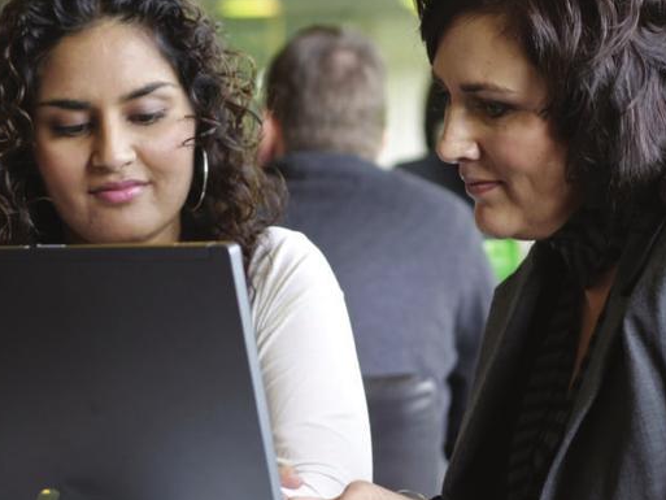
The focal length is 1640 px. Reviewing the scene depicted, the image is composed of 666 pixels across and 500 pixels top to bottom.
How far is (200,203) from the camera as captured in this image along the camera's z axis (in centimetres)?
209

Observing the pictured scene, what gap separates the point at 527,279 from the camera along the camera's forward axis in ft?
5.81

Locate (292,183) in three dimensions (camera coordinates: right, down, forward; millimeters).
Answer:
(-81, -134, 3309)

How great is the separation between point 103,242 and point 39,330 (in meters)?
0.80

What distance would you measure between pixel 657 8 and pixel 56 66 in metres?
0.82

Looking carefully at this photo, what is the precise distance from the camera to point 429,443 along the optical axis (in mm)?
2671

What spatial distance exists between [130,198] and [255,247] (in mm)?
172

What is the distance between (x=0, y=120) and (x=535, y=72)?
806mm

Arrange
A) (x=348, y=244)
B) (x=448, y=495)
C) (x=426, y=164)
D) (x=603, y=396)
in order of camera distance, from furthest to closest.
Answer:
(x=426, y=164)
(x=348, y=244)
(x=448, y=495)
(x=603, y=396)

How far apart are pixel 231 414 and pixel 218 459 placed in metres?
0.04

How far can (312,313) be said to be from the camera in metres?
1.94

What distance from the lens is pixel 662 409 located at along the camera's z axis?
1374mm

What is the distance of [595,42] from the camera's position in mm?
1477

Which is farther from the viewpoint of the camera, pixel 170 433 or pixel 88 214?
pixel 88 214

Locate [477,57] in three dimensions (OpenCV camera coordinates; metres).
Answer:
(0.13, -0.18, 1.54)

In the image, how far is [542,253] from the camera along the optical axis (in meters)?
1.77

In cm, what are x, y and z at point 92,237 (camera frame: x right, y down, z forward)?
(-30, -2, 206)

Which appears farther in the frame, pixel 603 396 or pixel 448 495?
pixel 448 495

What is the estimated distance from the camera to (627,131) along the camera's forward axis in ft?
4.85

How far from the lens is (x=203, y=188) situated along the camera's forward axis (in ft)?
6.81

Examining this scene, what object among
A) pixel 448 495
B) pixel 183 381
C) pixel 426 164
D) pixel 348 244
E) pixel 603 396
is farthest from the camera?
pixel 426 164

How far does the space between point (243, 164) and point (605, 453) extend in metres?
0.82

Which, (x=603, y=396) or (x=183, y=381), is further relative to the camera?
(x=603, y=396)
